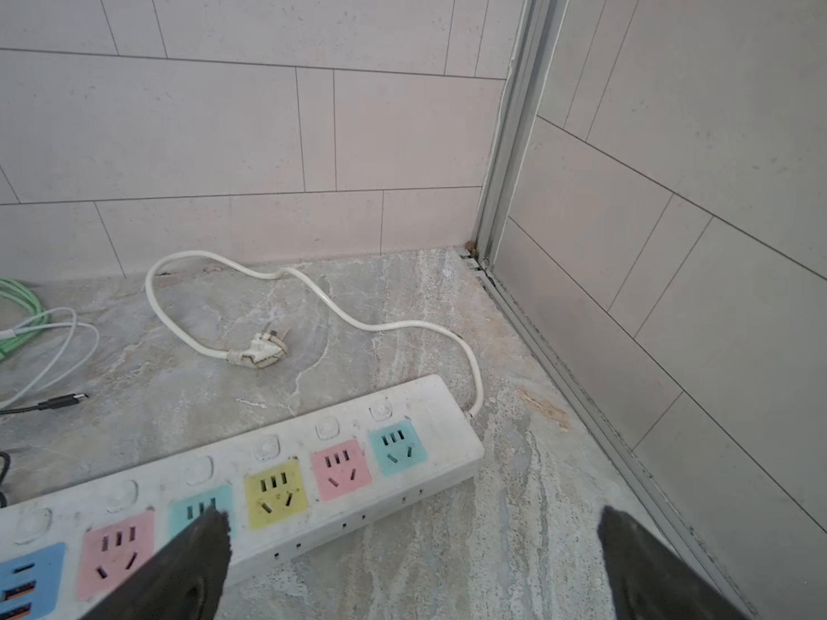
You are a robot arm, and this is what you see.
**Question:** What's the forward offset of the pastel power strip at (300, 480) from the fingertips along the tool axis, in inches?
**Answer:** About 4.8 inches.

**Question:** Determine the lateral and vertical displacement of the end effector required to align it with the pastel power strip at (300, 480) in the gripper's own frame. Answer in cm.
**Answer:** Left 7.8 centimetres; down 12.3 centimetres.

